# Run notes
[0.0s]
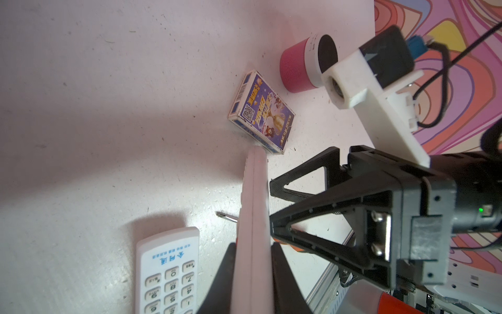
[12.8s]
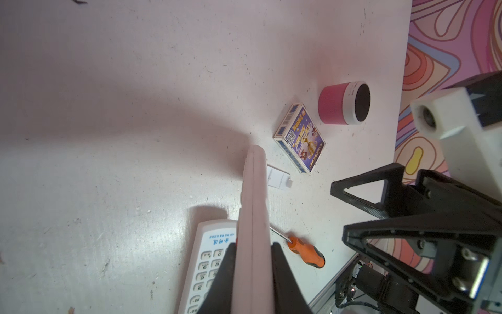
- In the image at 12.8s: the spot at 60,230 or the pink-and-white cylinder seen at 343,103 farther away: the pink-and-white cylinder seen at 343,103
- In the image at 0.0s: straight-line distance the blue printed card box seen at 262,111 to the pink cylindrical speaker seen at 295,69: 78mm
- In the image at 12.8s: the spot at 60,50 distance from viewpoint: 115mm
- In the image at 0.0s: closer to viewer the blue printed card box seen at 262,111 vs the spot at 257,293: the spot at 257,293
